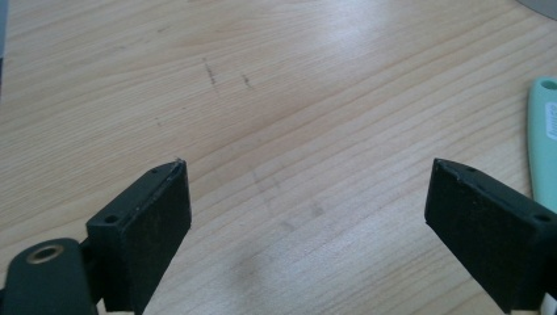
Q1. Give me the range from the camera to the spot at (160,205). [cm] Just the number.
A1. 7.6

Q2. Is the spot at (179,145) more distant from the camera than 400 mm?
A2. nope

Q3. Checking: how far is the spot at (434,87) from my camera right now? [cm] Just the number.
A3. 17.3

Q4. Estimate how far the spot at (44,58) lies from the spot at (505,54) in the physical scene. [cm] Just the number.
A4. 34.5

